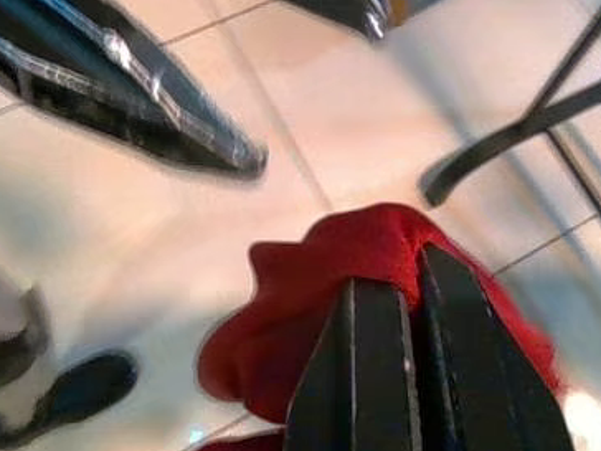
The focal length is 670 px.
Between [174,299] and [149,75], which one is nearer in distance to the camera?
[149,75]

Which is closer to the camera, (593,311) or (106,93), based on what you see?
(106,93)

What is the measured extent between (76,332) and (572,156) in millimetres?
699

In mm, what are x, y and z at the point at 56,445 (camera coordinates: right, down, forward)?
(-276, 249, 796)

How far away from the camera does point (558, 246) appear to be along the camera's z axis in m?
0.882

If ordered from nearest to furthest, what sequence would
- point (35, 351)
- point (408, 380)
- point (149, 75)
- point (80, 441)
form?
point (408, 380) < point (149, 75) < point (35, 351) < point (80, 441)

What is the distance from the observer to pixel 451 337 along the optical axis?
8.2 cm

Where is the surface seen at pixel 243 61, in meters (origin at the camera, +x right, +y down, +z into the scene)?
(-0.082, -0.240, 0.960)

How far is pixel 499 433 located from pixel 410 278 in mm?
29

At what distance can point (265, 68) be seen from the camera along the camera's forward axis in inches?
37.64

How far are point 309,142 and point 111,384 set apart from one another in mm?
397

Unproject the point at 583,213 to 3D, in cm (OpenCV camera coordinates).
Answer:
(39.4, -1.6, 89.5)

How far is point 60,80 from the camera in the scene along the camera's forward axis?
104 mm

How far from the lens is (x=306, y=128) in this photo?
0.929 m

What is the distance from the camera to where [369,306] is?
0.087m

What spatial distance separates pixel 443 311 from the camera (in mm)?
86

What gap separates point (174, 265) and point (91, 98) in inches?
30.49

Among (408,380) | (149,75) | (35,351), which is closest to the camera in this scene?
(408,380)

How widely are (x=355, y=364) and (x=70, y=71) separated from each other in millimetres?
64

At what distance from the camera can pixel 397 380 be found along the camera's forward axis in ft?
0.250

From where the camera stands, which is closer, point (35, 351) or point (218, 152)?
point (218, 152)

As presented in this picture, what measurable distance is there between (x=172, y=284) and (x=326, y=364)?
795 millimetres

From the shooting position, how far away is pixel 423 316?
0.295 feet
